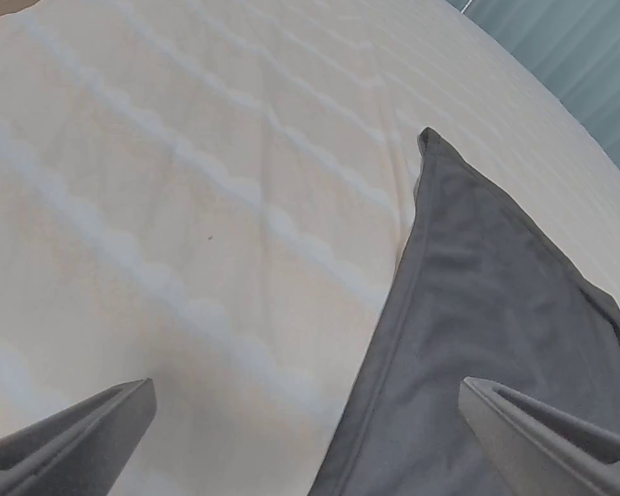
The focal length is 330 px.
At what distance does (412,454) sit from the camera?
165mm

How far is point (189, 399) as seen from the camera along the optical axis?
13.9 centimetres

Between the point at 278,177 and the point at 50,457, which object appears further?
the point at 278,177

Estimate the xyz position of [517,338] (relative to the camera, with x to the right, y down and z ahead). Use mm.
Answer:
(171, 76, 246)

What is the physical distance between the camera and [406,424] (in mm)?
172

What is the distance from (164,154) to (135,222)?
0.051m

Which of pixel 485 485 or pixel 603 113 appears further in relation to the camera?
pixel 603 113

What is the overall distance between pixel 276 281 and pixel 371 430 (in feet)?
0.314

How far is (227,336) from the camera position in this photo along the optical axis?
0.160 metres

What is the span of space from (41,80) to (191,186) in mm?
135

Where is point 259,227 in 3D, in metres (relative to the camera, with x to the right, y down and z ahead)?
(-0.030, -0.012, 0.197)

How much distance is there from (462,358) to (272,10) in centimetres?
41.4

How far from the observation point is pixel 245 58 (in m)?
0.273

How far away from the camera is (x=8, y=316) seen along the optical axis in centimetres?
11.6

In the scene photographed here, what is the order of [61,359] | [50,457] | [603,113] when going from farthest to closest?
[603,113]
[61,359]
[50,457]

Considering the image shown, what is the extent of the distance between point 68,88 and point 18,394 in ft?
0.614

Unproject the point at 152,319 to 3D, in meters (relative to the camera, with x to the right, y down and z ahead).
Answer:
(-0.074, 0.034, 0.147)

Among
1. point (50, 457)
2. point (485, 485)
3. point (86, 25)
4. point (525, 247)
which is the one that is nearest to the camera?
point (50, 457)

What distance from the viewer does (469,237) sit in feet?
0.896

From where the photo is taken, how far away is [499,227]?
0.990ft

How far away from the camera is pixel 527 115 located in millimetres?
611

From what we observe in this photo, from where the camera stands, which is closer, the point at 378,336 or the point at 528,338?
the point at 378,336

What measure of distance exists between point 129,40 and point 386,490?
0.354 m
